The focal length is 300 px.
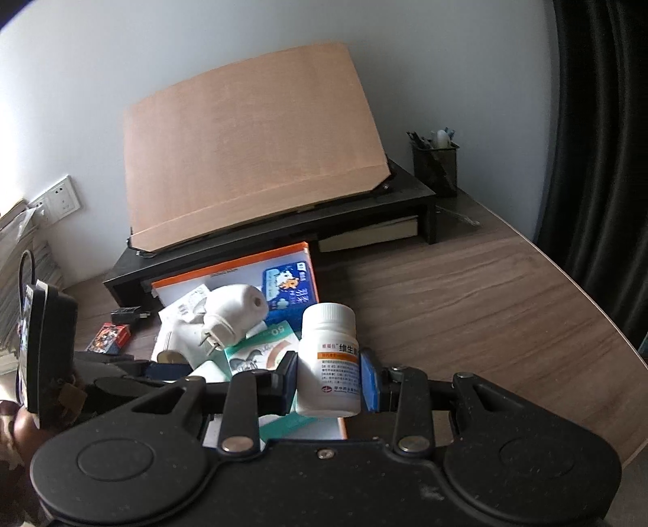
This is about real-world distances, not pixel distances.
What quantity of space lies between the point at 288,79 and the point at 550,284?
47.0 centimetres

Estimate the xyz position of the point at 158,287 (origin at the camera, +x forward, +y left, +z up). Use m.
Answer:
(0.383, 0.239, -0.005)

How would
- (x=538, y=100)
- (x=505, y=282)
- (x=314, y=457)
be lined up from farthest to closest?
(x=538, y=100), (x=505, y=282), (x=314, y=457)

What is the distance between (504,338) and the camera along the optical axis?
0.269 metres

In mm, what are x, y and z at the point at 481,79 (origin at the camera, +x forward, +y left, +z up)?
(466, -325, 428)

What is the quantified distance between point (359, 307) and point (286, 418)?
16.3 cm

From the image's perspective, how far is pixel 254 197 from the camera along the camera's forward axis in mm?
379

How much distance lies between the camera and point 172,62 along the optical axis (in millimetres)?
378

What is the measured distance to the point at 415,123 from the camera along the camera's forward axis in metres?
0.514

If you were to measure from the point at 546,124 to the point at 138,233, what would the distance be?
90.2cm

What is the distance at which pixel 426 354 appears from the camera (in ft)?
0.911

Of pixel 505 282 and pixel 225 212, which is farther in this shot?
pixel 225 212

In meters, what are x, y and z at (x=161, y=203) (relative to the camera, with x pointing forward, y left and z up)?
(0.391, 0.245, 0.118)

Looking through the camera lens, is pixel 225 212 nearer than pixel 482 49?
Yes

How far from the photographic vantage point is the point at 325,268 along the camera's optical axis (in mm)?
414

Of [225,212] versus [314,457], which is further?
[225,212]

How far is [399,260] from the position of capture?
40.0 cm

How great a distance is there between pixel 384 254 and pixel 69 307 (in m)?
0.372

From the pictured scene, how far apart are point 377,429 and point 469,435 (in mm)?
193

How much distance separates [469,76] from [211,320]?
0.640 metres

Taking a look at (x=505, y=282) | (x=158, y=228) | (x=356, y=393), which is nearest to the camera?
(x=356, y=393)

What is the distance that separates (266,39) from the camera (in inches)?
15.27

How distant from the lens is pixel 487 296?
12.51 inches
